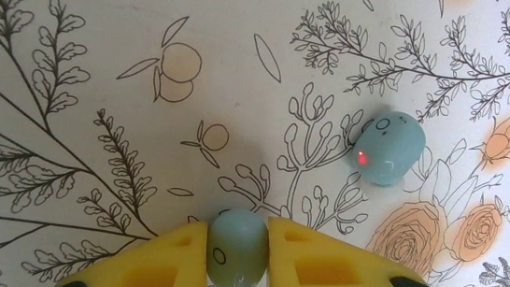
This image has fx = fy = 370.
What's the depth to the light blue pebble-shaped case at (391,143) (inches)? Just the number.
3.8

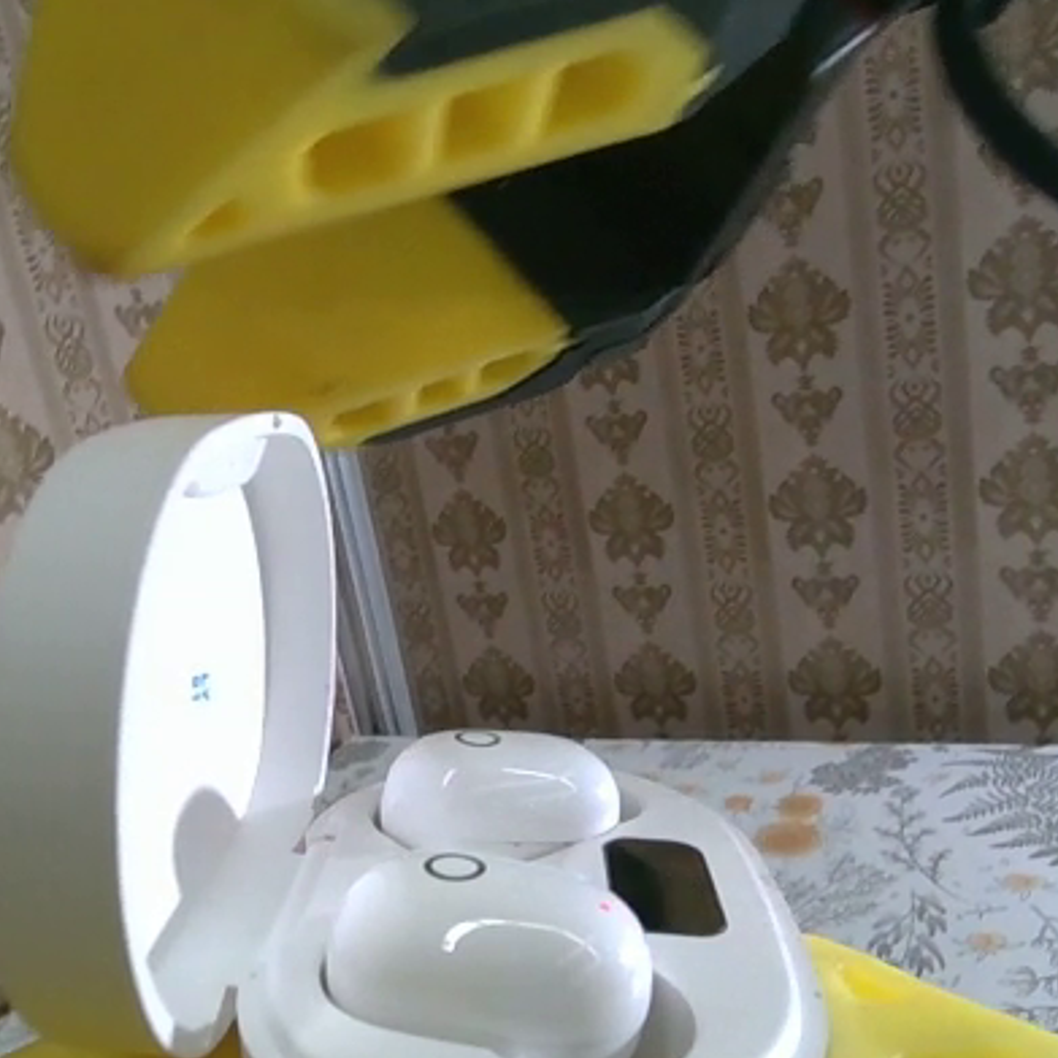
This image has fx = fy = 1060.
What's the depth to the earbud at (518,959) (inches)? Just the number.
2.5

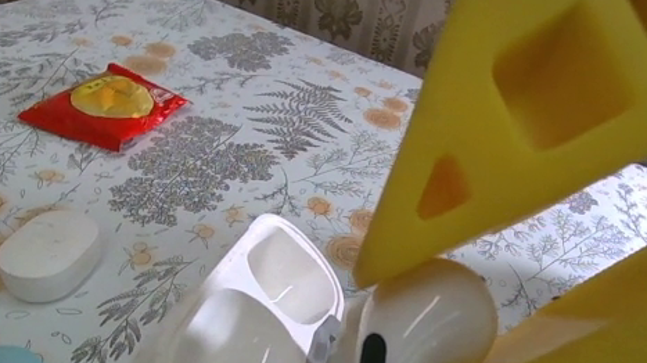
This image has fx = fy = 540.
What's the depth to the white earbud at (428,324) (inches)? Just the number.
2.2

